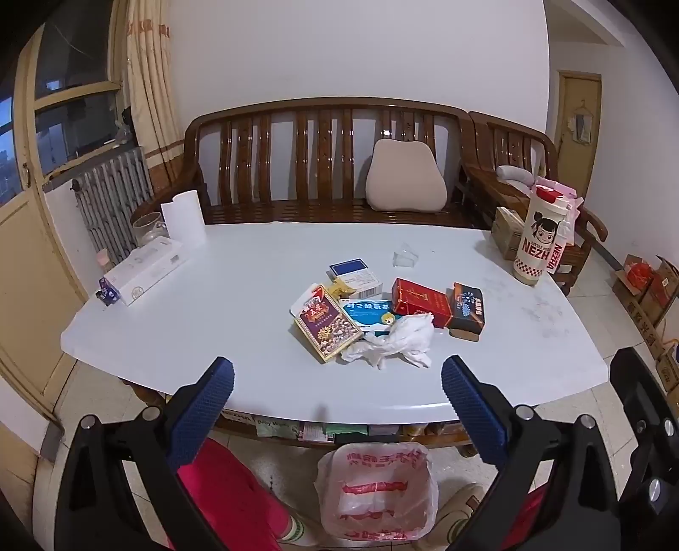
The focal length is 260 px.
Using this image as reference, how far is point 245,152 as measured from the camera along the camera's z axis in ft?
4.236

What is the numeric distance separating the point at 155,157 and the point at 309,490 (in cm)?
160.2

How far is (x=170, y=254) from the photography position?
47.0 cm

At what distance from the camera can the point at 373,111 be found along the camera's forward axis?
1188mm

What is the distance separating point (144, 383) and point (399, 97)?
1.588 m

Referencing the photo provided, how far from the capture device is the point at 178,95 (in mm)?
1065

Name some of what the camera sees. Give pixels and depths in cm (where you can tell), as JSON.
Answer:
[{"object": "crumpled white tissue", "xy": [395, 341], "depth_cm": 27.7}, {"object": "dark box", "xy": [467, 312], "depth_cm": 34.4}, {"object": "wooden bench", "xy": [330, 170], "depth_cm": 129.2}, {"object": "blue-topped box", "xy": [357, 276], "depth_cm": 42.6}, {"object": "white table", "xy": [211, 297], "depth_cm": 41.9}, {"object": "glass jar", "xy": [148, 227]}]

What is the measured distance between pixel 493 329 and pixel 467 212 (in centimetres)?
113.5

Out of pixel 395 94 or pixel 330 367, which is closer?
pixel 330 367

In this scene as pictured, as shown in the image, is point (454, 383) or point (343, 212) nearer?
point (454, 383)

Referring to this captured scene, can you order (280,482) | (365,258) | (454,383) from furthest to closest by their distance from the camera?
(280,482) > (365,258) > (454,383)

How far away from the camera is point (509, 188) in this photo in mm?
936

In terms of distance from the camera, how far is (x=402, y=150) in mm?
1176

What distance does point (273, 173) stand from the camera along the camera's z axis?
1392 millimetres

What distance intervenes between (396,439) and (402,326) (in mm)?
392

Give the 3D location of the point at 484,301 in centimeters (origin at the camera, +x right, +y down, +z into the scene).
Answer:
(25.4, 3.0, 39.6)

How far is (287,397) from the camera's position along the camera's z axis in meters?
0.283

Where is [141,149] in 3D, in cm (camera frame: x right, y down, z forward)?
(-101.2, -69.6, 92.0)
